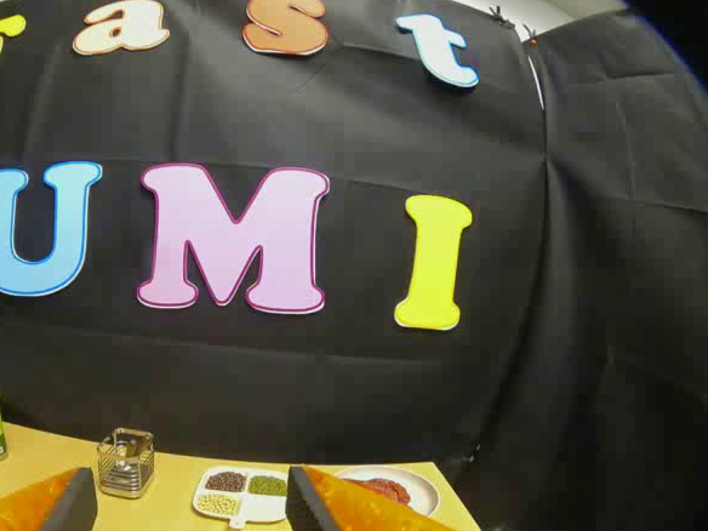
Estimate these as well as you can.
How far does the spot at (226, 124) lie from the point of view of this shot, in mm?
724
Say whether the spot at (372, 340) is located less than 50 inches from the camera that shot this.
Yes.
